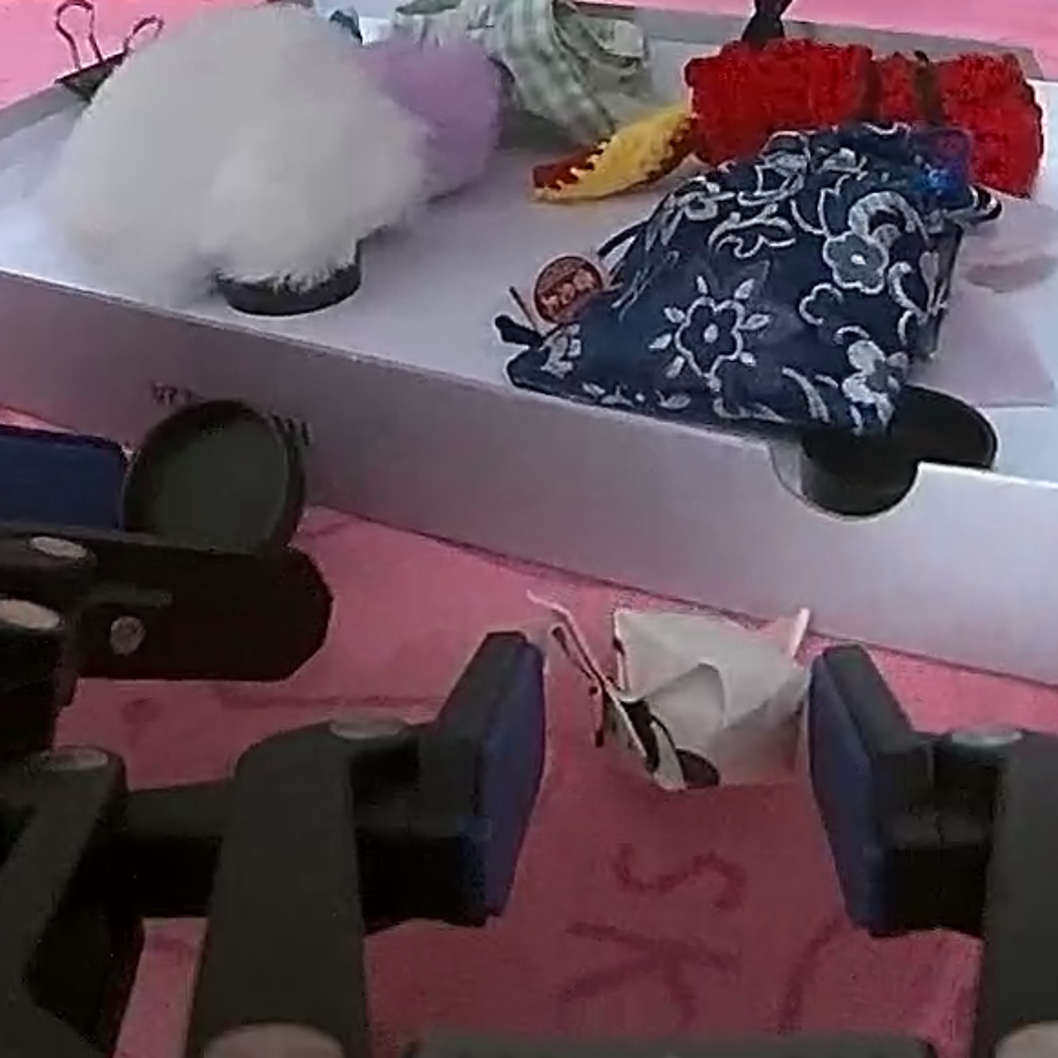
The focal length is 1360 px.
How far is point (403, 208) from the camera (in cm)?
30.5
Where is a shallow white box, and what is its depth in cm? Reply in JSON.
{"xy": [980, 578], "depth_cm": 18.3}
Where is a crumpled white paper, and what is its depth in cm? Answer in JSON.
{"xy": [700, 685], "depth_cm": 13.4}
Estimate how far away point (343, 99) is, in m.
0.300
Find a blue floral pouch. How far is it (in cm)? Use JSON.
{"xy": [783, 286], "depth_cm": 23.2}
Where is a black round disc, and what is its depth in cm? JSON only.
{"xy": [206, 478], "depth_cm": 21.5}
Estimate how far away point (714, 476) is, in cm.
19.1
